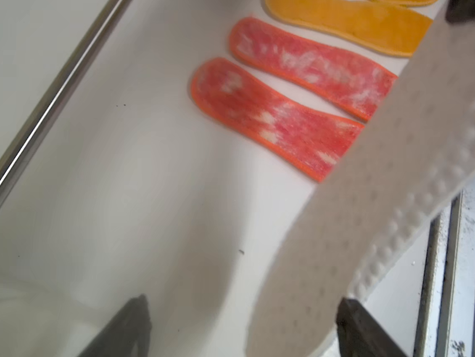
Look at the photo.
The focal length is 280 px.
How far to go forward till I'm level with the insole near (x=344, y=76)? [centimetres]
24.5 centimetres in the pointing direction.
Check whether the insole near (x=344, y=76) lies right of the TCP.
Yes
